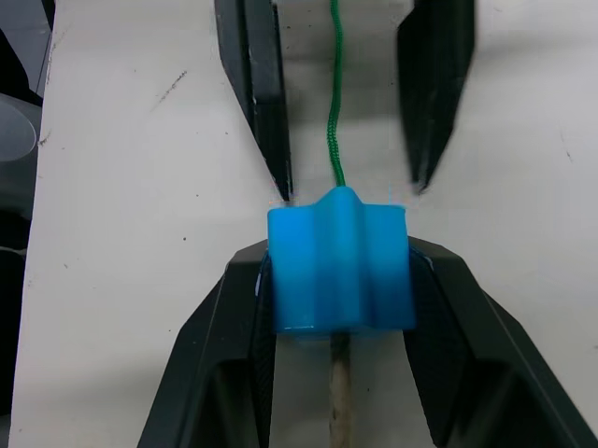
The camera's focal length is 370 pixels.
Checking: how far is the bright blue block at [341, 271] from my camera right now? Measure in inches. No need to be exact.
roughly 3 in
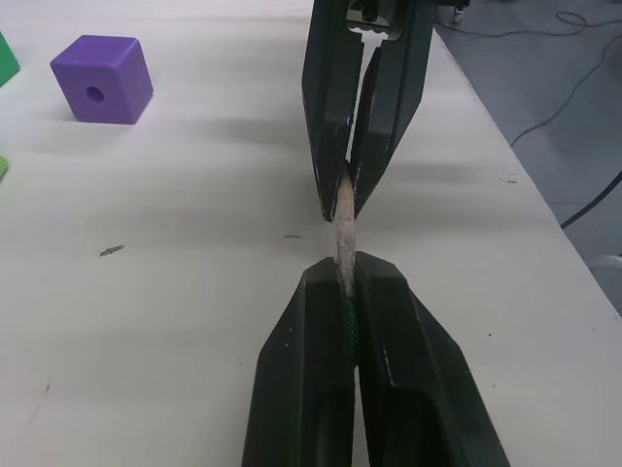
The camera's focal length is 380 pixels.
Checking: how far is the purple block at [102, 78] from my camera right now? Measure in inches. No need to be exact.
roughly 6 in
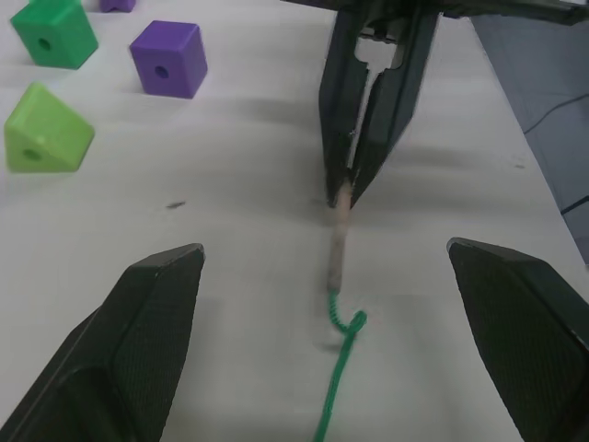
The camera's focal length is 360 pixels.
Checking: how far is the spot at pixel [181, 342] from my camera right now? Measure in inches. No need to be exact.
roughly 3 in
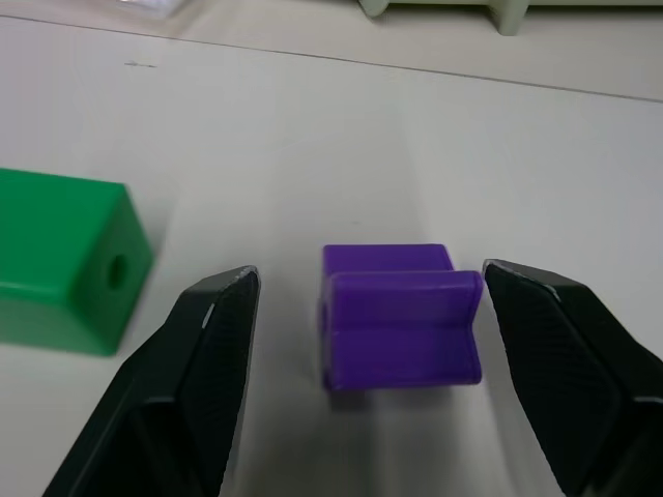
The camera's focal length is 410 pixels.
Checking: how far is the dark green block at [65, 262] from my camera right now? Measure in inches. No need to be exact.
roughly 3 in
